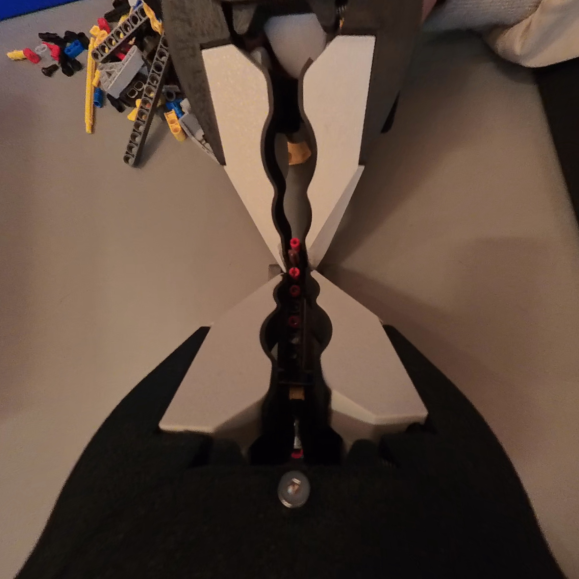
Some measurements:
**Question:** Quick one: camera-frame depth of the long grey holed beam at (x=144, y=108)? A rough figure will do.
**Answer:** around 0.20 m

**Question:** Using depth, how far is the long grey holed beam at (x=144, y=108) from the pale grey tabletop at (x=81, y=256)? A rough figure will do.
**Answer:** around 0.11 m

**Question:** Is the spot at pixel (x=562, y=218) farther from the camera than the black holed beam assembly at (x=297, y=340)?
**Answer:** yes

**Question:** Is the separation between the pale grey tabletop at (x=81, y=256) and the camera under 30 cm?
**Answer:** yes

